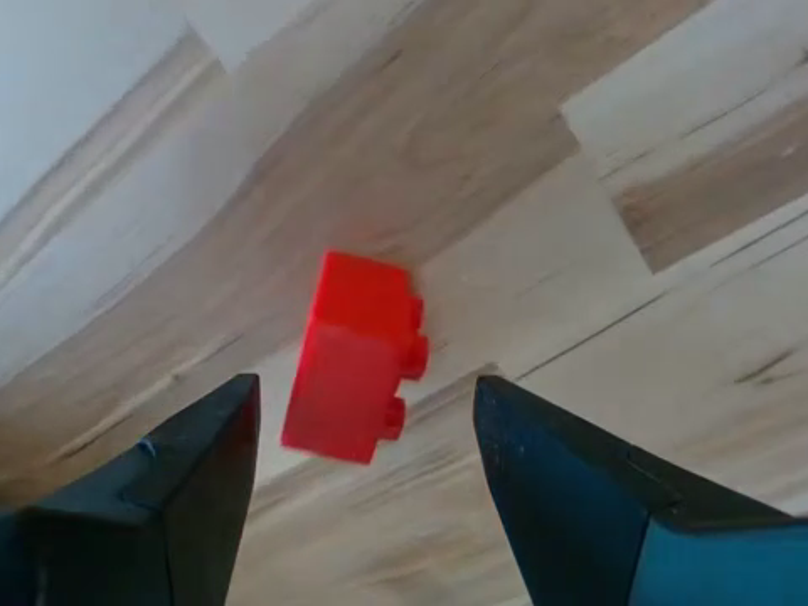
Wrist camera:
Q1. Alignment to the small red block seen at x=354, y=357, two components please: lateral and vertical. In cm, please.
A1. Left: 0.5 centimetres and up: 1.2 centimetres.

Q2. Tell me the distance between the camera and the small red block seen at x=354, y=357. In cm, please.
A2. Approximately 10.2 centimetres.

